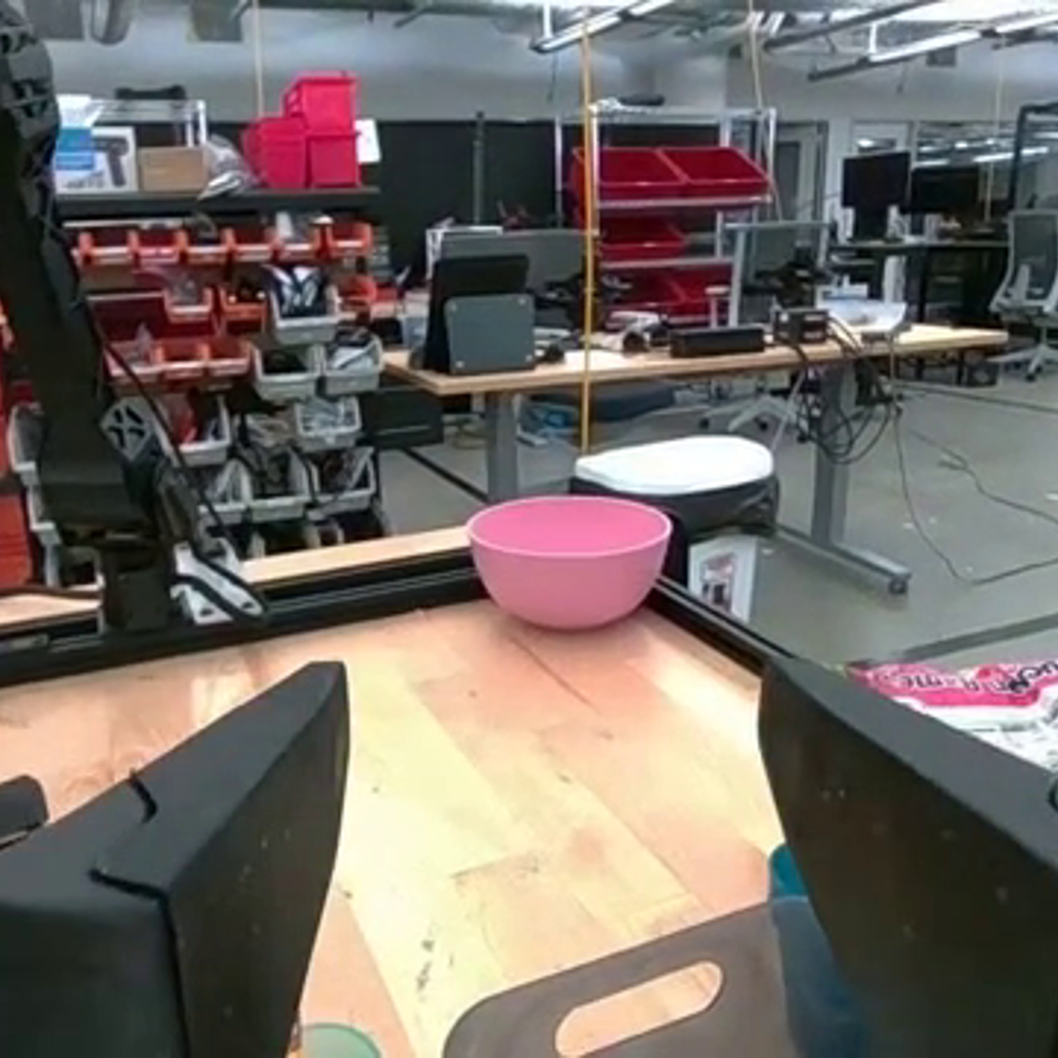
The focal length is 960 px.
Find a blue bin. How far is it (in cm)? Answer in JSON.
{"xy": [824, 1015], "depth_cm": 30.4}
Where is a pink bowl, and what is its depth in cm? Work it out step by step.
Pixel: (556, 586)
Edge pixels: (474, 562), (662, 562)
Size in the image = 662 - 474 = 188 px
True size: about 13.3 cm
Depth = focal length * true size / size in the image = 960 * 13.3 / 188 = 67.9 cm
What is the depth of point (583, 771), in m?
0.52
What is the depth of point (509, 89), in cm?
526.7
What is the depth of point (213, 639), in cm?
69.2
